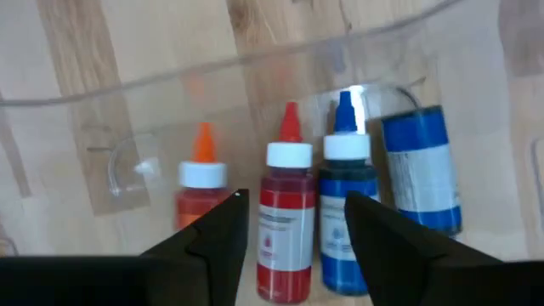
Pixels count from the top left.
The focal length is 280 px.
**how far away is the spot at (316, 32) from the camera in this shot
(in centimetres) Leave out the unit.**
19.3

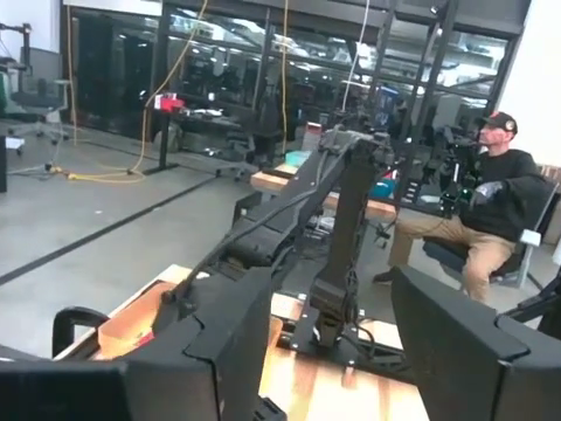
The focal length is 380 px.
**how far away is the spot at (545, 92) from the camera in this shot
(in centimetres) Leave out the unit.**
399.8

